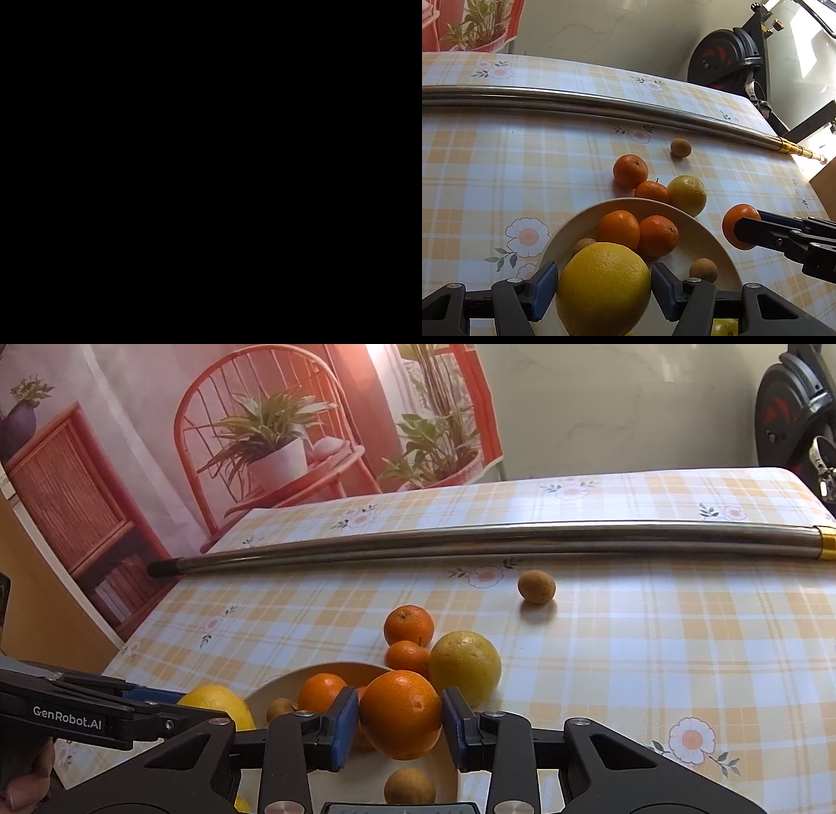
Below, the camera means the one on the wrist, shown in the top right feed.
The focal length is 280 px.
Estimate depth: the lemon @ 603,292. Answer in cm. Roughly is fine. About 12 centimetres.
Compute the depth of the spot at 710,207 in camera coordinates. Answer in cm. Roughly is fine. About 33 centimetres.
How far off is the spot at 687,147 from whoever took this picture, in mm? About 366 millimetres.
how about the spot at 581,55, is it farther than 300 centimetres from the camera Nope.
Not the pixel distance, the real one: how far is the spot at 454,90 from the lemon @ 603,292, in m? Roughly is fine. About 0.30 metres.
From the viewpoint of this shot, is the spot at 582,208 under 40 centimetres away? Yep.
